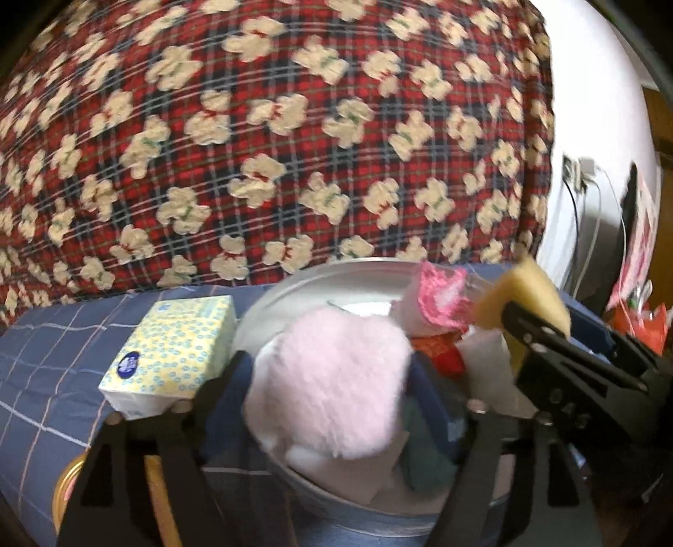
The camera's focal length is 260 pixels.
### Depth-wise, how much farther is the metal basin at x=319, y=277 than the red packet at x=437, y=353 in cm? No need to be exact. Number only.
11

### What distance separates the point at x=400, y=447 from the camera in cm? No need to be exact. Number only.
13

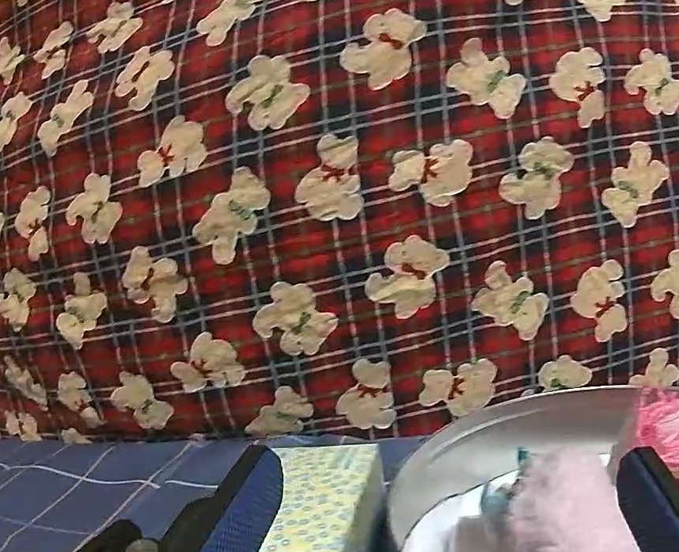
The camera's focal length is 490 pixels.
### Depth-wise, how much farther is the point at x=501, y=428 than the pink fluffy puff at x=570, y=534 in cm? No need to be exact. Number only.
18

### What distance separates the point at x=552, y=17 from the camera in cm? No need to be exact. Number only.
39

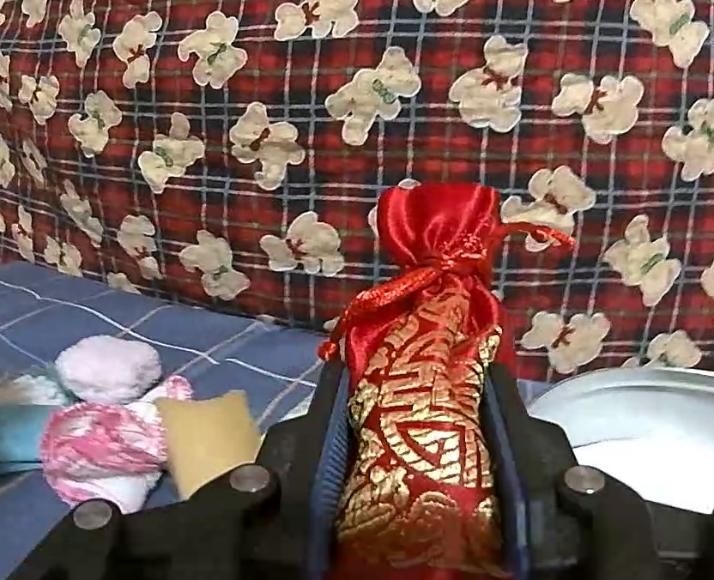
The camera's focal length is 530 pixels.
### Depth-wise, how much farther is the point at x=577, y=433 than the yellow sponge at x=208, y=440 in cm? No need to be exact. Number only.
11

### What distance separates the point at x=562, y=182 from the camera in cm? No need to be exact. Number only.
40

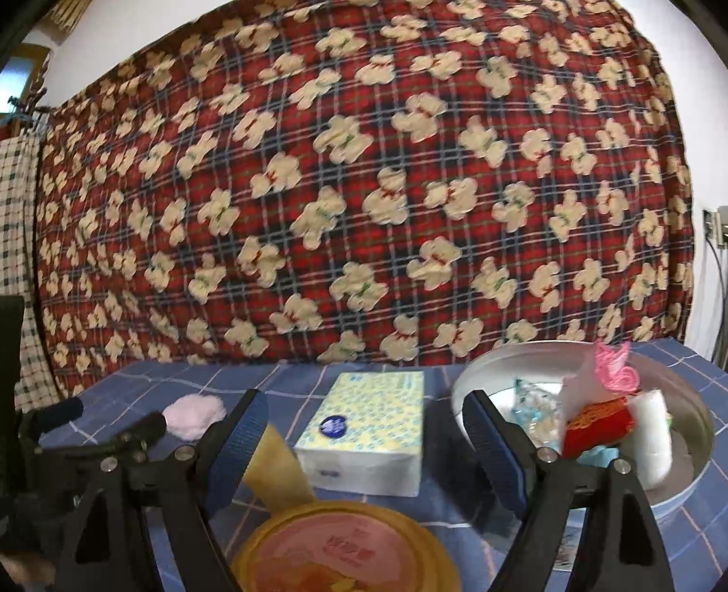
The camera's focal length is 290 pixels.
### Depth-wise, how much farther is the red packet at x=596, y=424 than the gold-rimmed lid at x=344, y=555 in cm? No need to be exact. Number only.
6

### What distance separates the point at x=488, y=384 from the camera in cm? No need to be exact. Number only.
30

